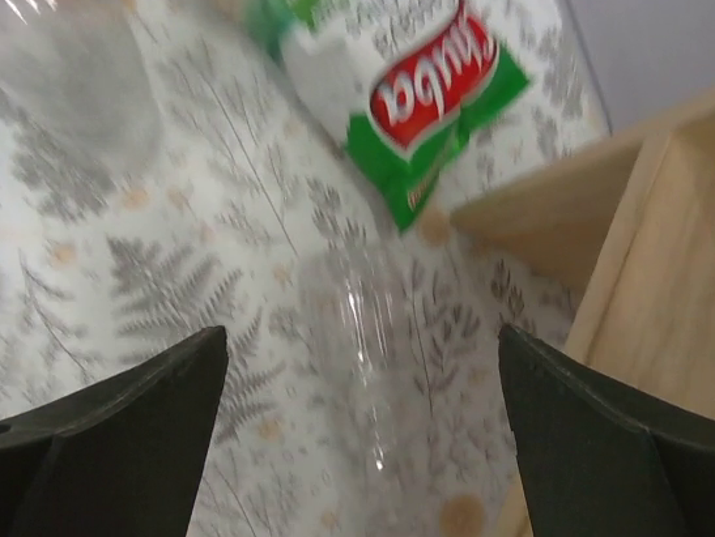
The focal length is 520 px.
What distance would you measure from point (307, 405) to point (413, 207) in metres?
0.158

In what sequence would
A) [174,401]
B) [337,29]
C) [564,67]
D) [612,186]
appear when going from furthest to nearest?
[564,67], [337,29], [612,186], [174,401]

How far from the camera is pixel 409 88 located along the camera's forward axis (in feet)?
1.029

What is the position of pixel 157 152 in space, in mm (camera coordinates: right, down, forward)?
(-137, -80, 355)

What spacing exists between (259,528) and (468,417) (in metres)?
0.171

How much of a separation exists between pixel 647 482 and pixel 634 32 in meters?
0.455

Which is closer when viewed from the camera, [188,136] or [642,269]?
[642,269]

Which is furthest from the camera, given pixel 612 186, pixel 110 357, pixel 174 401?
pixel 110 357

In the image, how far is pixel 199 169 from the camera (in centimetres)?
36.0

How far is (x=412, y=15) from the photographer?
31.3cm

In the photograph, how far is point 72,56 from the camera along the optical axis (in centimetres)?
34.4

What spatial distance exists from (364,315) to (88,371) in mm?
188

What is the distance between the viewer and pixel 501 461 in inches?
15.59

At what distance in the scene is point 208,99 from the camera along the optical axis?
14.40 inches

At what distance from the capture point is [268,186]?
0.371 meters

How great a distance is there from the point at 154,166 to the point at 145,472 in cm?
29.7

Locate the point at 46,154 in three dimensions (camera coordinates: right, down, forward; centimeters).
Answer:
(-20.4, -7.5, 33.8)

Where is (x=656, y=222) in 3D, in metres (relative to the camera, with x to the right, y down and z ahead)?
(0.113, -0.017, 0.190)

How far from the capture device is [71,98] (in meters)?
0.340

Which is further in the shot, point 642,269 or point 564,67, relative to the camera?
point 564,67

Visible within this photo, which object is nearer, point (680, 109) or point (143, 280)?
point (680, 109)

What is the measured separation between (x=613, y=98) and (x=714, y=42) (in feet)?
0.310

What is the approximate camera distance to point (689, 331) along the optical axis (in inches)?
7.40
